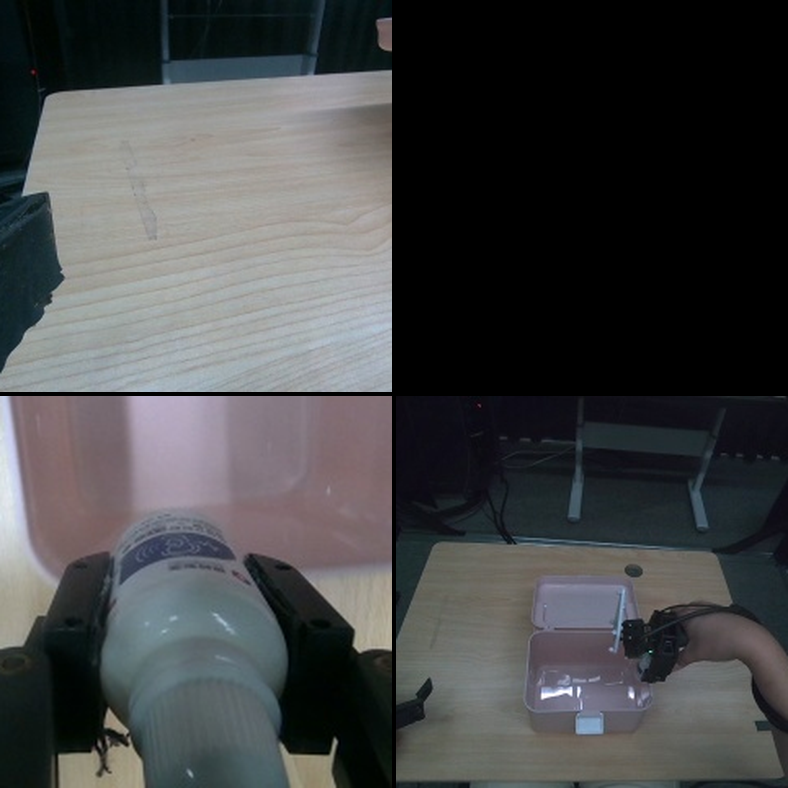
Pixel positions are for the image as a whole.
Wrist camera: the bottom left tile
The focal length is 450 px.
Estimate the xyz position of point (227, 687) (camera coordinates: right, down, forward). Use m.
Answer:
(0.004, 0.013, 0.065)

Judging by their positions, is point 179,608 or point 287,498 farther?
point 287,498

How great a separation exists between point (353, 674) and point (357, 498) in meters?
0.18

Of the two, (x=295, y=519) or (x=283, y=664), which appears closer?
(x=283, y=664)

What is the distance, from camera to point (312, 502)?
0.28 metres

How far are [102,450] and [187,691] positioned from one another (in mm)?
223

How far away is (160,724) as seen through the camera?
0.204ft

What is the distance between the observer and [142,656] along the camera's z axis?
7.2 centimetres

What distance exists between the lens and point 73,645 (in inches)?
2.91

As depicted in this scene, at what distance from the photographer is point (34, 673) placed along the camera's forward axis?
0.07 m

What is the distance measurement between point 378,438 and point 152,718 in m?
0.20

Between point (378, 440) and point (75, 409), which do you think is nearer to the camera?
point (378, 440)

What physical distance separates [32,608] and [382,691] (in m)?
0.26

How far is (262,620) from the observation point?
7.7cm

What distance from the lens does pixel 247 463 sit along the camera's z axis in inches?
10.86

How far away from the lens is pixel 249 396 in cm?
26.2

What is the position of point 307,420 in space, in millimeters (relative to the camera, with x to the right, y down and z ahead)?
(65, -101, 272)
